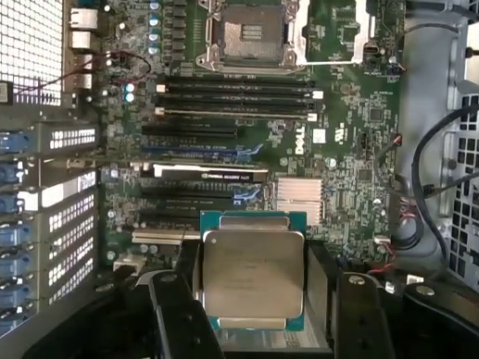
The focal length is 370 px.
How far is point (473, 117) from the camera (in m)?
0.337
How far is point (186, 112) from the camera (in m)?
0.343
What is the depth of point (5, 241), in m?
0.233
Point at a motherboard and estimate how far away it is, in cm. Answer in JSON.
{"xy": [245, 95], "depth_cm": 34.7}
